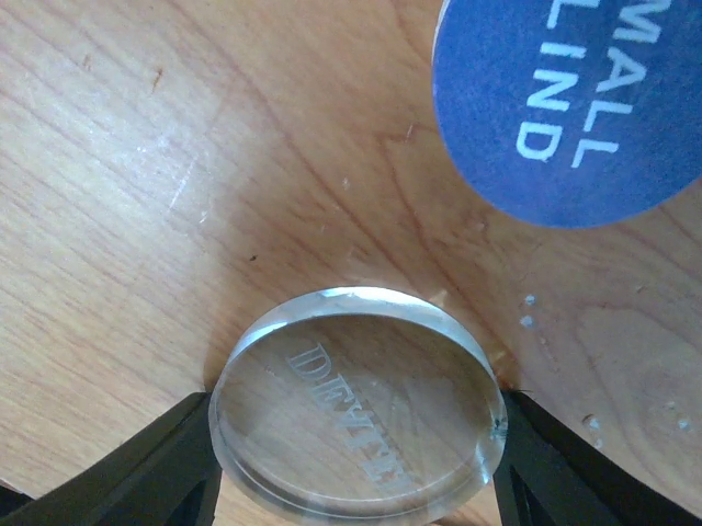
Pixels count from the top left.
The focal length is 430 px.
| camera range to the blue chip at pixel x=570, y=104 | 0.061m. |
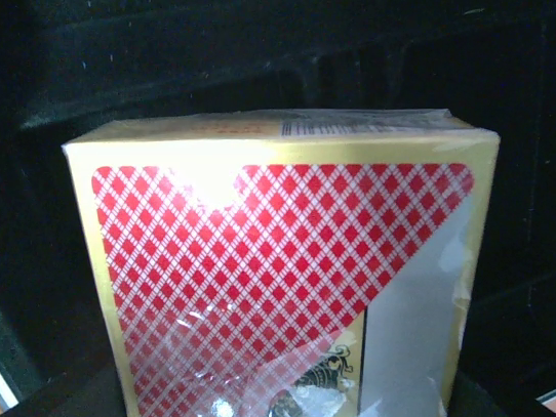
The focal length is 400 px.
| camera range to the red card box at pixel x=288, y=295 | 0.065m. |
